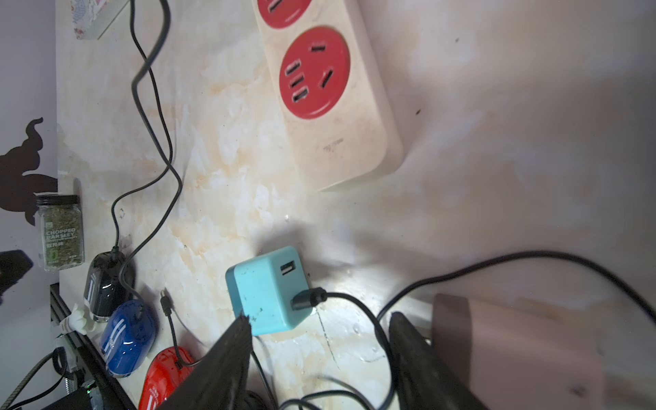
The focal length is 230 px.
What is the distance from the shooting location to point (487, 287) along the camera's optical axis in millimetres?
99

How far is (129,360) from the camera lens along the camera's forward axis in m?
0.240

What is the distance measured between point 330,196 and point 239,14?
0.145m

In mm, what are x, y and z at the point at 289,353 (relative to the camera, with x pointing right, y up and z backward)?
(-20, -100, -159)

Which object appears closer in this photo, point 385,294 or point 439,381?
point 439,381

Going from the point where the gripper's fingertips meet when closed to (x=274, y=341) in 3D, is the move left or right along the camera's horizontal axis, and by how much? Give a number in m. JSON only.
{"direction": "left", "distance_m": 0.033}

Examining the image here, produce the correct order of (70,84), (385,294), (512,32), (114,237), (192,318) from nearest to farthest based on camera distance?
(512,32)
(385,294)
(192,318)
(114,237)
(70,84)

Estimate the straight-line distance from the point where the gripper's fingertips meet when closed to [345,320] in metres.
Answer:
0.046

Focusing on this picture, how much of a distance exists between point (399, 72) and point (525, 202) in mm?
77

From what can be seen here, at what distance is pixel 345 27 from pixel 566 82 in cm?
8.6

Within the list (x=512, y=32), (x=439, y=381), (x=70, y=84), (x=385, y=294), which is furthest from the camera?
(x=70, y=84)

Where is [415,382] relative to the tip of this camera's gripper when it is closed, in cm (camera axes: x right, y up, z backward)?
(3.0, -0.5, 2.2)

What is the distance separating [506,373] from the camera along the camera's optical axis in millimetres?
76

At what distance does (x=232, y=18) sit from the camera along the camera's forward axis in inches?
6.83

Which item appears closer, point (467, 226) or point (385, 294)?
point (467, 226)

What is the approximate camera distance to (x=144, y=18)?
9.48 inches

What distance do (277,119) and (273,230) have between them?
0.071m

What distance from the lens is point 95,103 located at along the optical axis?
1.051 feet

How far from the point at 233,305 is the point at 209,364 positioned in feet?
0.254

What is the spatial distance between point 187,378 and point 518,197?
130 mm

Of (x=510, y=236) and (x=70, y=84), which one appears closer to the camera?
(x=510, y=236)

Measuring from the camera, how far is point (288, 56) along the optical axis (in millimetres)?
111

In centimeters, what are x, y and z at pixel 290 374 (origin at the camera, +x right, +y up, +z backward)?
(-2.0, -11.4, -15.9)

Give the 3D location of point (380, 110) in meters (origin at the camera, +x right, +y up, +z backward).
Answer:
(0.025, 0.033, -0.095)

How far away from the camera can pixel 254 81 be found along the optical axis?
0.164 meters

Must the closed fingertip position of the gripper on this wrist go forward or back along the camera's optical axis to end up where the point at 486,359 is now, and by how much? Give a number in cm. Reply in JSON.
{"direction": "back", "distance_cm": 1.7}

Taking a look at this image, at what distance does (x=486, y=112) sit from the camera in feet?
0.318
